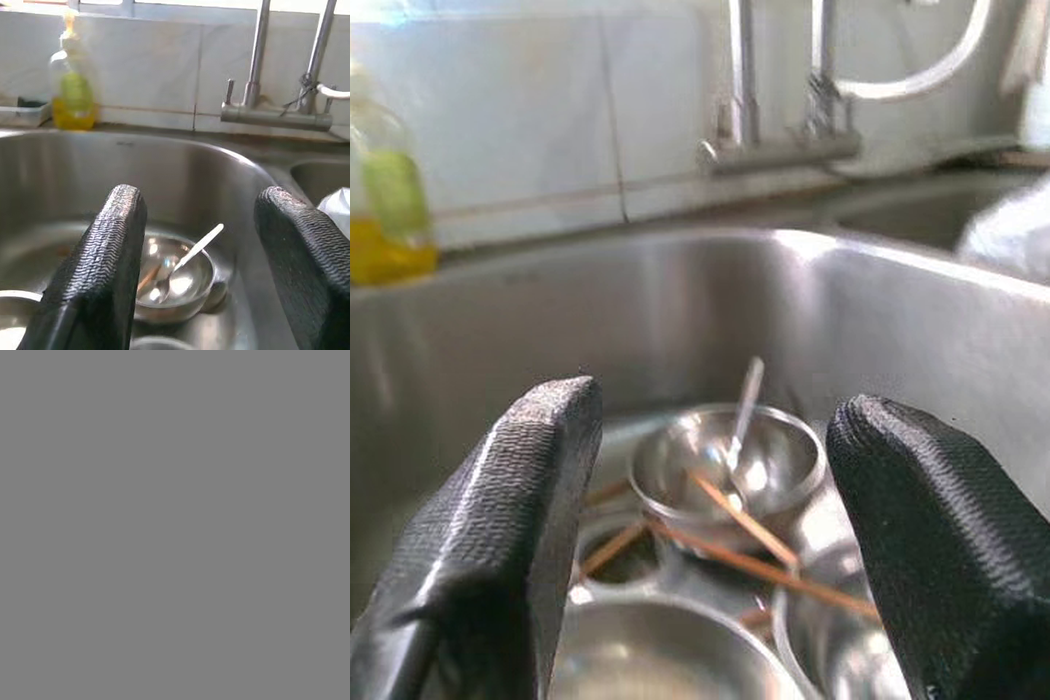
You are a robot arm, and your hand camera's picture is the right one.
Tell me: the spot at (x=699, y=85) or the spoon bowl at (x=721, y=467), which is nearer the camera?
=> spoon bowl at (x=721, y=467)
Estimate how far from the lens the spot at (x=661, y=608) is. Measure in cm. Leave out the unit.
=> 34.6
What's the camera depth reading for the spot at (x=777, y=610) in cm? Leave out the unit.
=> 35.0
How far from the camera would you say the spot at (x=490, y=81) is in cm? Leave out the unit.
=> 49.7
